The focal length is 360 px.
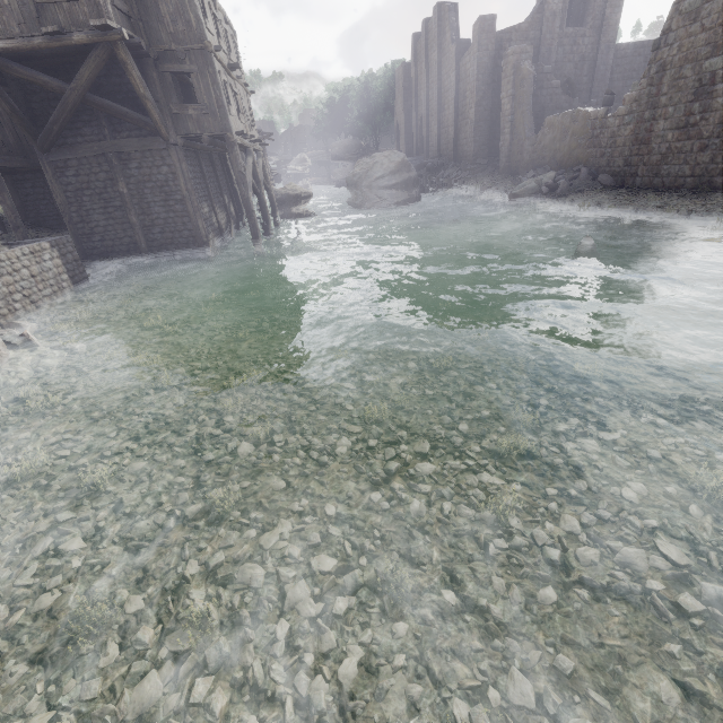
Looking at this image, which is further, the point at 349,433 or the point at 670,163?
the point at 670,163

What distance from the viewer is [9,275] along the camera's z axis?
956 cm

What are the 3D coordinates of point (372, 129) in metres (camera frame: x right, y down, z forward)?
(1.97, -42.63, 66.38)

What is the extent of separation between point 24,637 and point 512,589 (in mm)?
4211

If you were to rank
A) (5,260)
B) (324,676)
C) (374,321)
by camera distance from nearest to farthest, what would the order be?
(324,676), (374,321), (5,260)

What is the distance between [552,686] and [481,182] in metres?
29.7

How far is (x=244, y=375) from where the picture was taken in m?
6.62

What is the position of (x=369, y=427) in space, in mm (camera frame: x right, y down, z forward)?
(122, 949, 5191)

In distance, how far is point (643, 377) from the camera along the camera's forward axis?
19.1ft

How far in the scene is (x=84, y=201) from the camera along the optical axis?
14.9 meters

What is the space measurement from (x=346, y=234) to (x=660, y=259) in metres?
13.7

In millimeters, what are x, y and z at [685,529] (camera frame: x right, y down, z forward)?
(3197, 1657, 3570)

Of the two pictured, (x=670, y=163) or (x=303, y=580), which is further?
(x=670, y=163)

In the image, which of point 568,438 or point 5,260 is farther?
point 5,260

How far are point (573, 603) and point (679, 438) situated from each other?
2925 mm

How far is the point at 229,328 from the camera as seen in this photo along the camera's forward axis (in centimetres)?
892

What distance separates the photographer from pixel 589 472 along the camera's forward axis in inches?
168

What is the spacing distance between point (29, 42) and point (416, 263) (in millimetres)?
13735

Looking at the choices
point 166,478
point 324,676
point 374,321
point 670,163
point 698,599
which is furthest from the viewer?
point 670,163

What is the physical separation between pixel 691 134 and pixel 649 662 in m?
18.8

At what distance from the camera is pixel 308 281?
39.9 ft

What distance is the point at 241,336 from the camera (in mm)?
8523

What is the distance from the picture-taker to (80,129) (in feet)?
45.5
